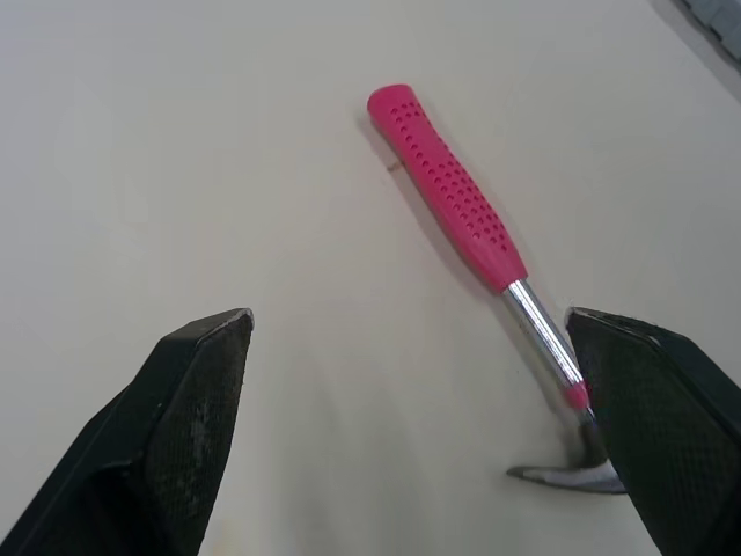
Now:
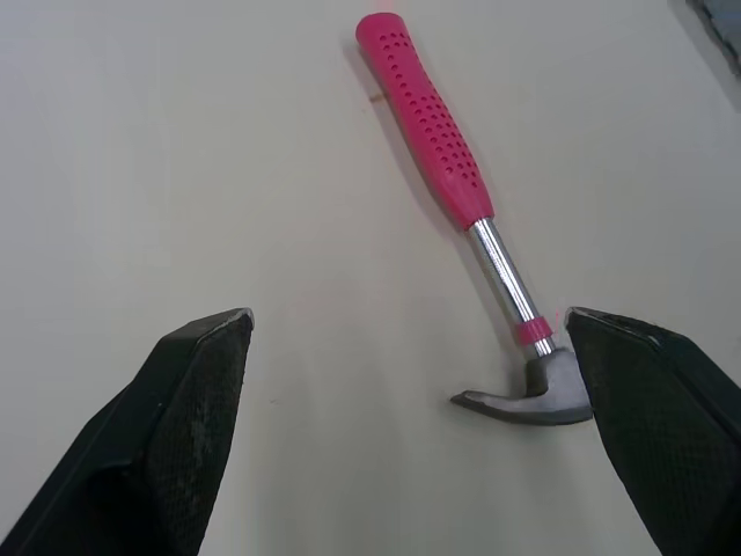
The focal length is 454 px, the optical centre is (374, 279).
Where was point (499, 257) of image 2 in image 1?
[538, 318]
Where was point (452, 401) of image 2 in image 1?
[508, 473]
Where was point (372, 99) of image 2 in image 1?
[389, 168]
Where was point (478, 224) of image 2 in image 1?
[513, 285]
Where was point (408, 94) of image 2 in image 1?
[425, 163]
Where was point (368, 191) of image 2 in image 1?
[397, 264]
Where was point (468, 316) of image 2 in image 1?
[514, 383]
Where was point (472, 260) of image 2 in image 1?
[511, 322]
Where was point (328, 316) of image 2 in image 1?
[371, 400]
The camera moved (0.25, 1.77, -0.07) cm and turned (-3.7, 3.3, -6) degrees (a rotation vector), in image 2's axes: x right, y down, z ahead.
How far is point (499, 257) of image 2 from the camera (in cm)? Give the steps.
Same point in image 1: (538, 318)
Lens distortion: small
Without the rotation = (538, 318) rotated by (3.7, -3.3, 6) degrees = (505, 303)
Shift in y = 303 - 257 = 46 px
Pixels from centre = 303 - 279 = 24 px
Depth = (focal length * move down - pixels from centre * move ahead) / shift = (454 * 1.77 - 24 * (-0.07)) / 46 = (803.58 - (-1.68)) / 46 = 805.26 / 46 = 17.5 cm
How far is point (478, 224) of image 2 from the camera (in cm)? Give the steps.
Same point in image 1: (513, 285)
Lens distortion: small
Without the rotation = (513, 285) rotated by (3.7, -3.3, 6) degrees = (485, 269)
Shift in y = 269 - 224 = 45 px
Pixels from centre = 269 - 279 = -10 px
Depth = (focal length * move down - pixels from centre * move ahead) / shift = (454 * 1.77 - (-10) * (-0.07)) / 45 = (803.58 - 0.7) / 45 = 802.88 / 45 = 17.8 cm
